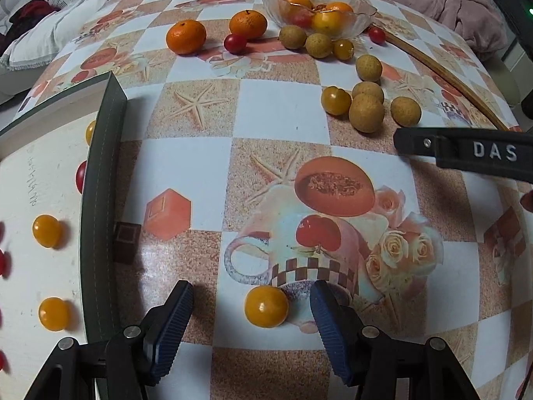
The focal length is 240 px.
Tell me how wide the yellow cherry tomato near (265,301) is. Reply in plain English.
Around 21mm across.

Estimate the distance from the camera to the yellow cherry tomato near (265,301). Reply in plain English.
Estimated at 107mm.

